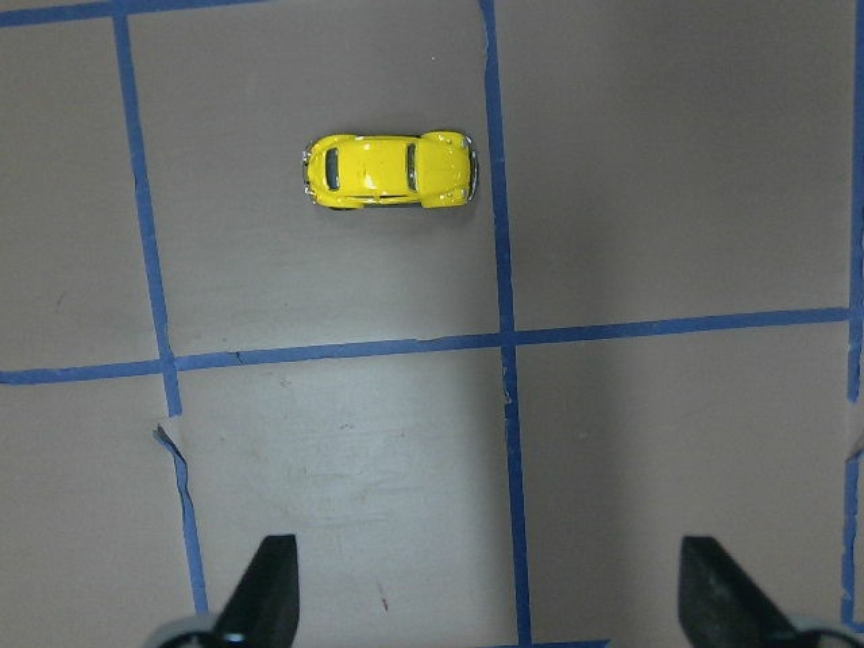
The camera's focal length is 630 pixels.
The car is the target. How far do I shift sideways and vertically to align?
left 0.043 m, then up 0.127 m
